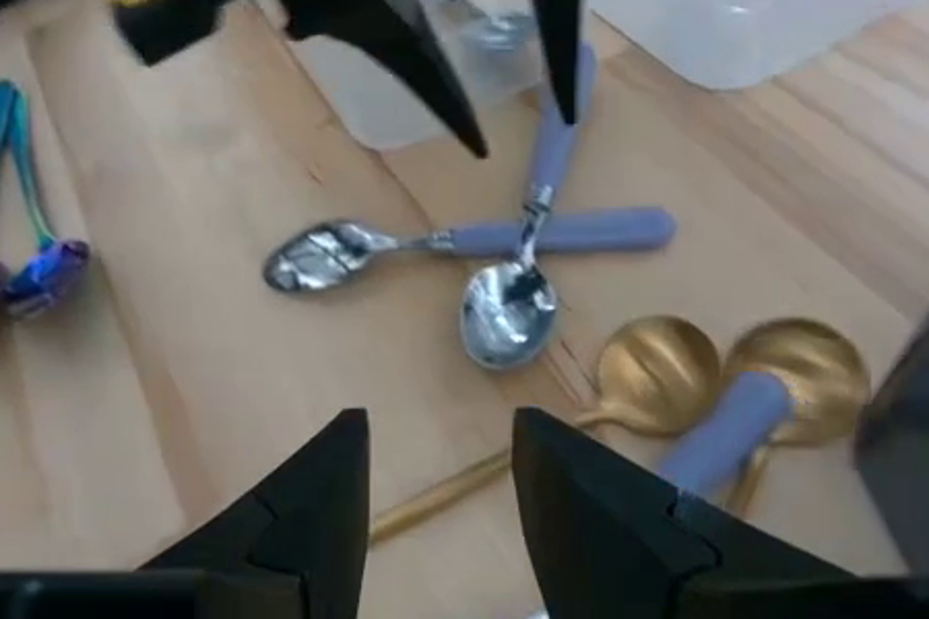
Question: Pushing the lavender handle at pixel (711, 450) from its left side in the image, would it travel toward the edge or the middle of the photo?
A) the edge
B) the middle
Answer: A) the edge

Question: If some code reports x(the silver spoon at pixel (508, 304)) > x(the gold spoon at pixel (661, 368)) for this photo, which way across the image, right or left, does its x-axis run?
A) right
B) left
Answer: B) left

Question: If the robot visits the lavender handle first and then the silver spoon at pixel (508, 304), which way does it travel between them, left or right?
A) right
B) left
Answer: B) left

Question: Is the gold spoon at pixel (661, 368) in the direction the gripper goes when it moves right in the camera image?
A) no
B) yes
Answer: B) yes

